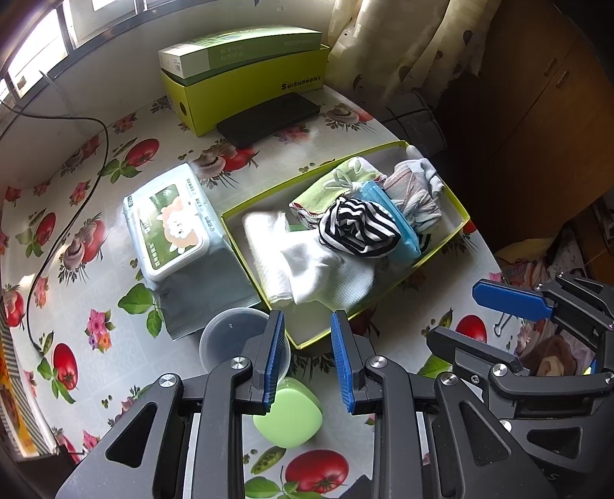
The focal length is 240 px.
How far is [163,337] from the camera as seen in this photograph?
209 millimetres

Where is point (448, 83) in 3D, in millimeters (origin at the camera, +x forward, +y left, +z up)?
(544, -504, 614)

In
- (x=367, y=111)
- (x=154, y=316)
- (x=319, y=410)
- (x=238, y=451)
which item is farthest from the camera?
(x=367, y=111)

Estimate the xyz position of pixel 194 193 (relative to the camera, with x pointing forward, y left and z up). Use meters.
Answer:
(0.203, 0.106, 0.062)

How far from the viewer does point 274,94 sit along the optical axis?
337 millimetres

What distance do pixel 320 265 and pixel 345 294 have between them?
36 mm

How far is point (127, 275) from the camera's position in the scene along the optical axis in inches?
8.85

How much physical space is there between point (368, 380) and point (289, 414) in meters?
0.11

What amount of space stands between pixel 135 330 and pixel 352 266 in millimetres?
243

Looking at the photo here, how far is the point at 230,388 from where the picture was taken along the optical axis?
6.6cm

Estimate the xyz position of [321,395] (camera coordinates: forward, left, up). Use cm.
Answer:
(20.8, -1.6, -13.9)

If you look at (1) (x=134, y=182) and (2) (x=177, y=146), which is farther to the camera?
(2) (x=177, y=146)

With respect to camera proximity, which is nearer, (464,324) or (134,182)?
(464,324)

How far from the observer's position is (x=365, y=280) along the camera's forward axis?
200mm

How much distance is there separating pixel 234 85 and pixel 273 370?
364 mm

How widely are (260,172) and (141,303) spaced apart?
219 millimetres

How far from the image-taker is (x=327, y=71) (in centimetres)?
37.8

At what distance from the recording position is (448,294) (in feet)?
0.85

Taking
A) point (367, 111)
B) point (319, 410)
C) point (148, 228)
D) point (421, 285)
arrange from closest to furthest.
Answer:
point (319, 410), point (148, 228), point (421, 285), point (367, 111)

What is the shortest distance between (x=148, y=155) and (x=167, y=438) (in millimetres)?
389

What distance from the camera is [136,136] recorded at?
305 millimetres

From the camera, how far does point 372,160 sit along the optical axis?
29.6 cm
